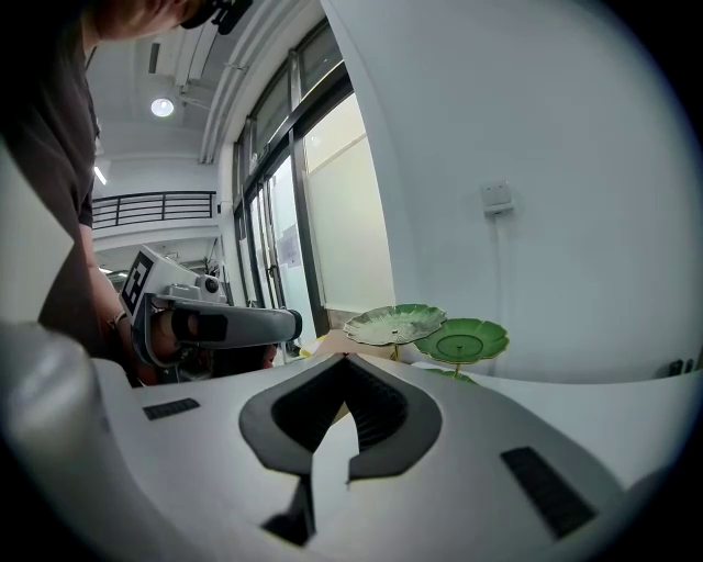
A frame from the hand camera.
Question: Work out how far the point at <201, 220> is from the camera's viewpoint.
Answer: That's 3.32 m.

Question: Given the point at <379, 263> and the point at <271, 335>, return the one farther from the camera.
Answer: The point at <379, 263> lies farther out.

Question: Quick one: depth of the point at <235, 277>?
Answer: About 3.19 m from the camera.

